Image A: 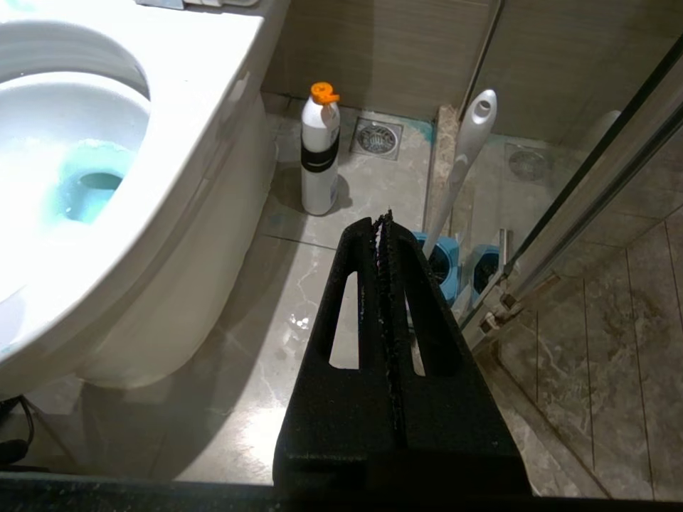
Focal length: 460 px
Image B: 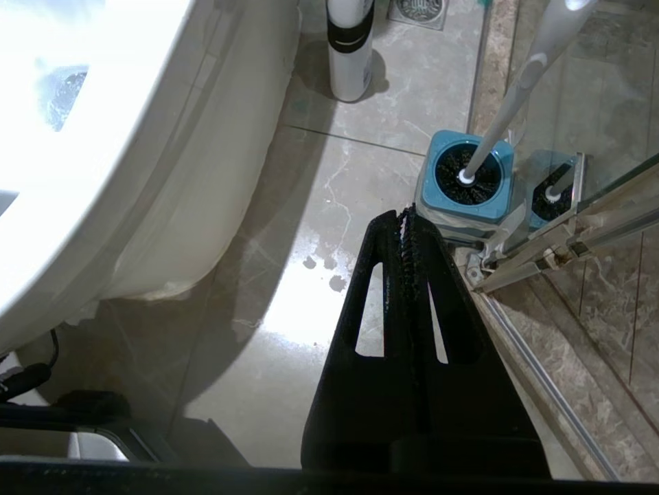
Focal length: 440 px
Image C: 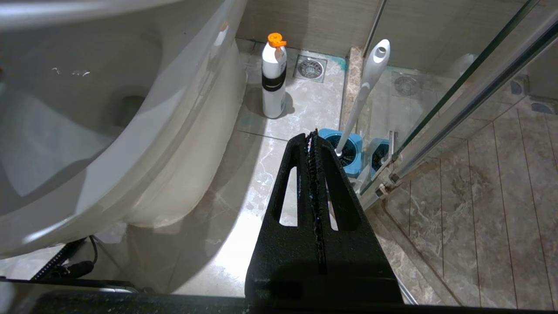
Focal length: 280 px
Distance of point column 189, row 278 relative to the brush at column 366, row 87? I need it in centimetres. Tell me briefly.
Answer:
The distance is about 56.3 centimeters.
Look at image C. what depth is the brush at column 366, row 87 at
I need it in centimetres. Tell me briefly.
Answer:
The brush at column 366, row 87 sits about 42.6 centimeters away.
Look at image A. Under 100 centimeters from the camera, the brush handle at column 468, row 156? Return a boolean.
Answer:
true
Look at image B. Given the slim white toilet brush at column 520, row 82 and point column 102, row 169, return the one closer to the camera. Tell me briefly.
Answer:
point column 102, row 169
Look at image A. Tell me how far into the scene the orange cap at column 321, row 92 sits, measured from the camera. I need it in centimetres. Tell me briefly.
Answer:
64.6 centimeters from the camera.
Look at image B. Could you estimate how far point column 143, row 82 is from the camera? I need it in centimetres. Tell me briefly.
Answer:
Its depth is about 29.4 centimeters.
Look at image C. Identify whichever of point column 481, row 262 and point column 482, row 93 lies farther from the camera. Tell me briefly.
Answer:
I'd go with point column 481, row 262.
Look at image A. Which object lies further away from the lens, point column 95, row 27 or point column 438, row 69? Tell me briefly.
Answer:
Point column 438, row 69 is farther.
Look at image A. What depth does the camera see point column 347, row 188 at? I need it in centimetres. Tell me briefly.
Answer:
Looks like 90.4 centimeters.
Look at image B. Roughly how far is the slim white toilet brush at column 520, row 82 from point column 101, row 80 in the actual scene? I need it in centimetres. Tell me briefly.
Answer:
The distance is about 30.3 centimeters.
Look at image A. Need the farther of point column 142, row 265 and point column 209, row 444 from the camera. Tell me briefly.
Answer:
Point column 209, row 444 sits farther back.
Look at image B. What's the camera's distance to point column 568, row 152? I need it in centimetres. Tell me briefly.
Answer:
Point column 568, row 152 sits about 36.8 centimeters away.
